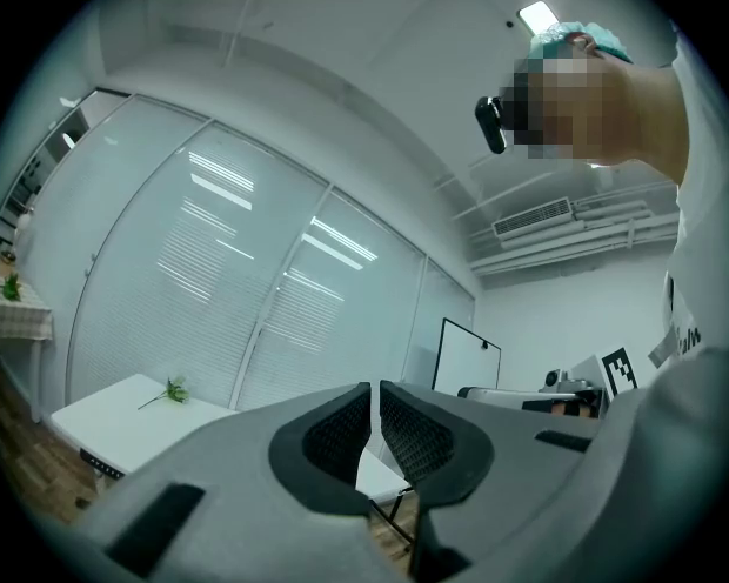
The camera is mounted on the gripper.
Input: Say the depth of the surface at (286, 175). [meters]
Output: 1.048 m
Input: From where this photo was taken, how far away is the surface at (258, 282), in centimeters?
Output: 88.8 cm
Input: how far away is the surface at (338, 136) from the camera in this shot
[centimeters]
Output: 129.7 cm
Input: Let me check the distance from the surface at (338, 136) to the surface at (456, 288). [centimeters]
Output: 199.0 cm
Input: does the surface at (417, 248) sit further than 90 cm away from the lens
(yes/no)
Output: yes
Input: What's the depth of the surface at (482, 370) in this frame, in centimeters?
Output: 144.0 cm
